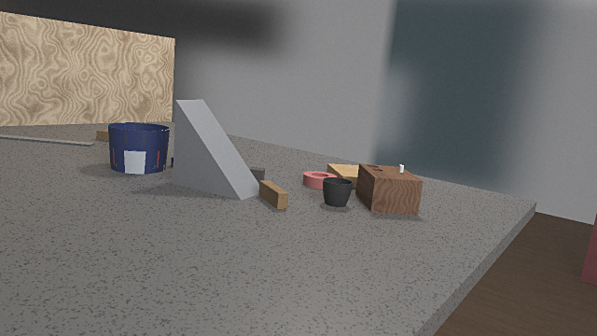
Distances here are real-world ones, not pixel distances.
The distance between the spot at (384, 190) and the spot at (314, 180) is 154 mm.
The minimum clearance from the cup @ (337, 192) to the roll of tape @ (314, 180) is 67 mm.
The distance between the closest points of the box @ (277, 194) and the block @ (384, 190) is 130 mm.
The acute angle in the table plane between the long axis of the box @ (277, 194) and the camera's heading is 28 deg.
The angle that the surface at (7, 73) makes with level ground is 90 deg.
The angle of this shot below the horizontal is 12 deg.
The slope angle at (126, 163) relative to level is 86 deg.
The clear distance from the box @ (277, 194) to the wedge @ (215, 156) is 5 mm.
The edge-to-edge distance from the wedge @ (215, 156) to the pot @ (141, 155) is 63 mm.
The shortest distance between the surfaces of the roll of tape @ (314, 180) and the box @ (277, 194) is 105 mm.
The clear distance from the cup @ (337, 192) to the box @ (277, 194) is 68 mm.
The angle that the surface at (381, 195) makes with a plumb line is 0 deg.
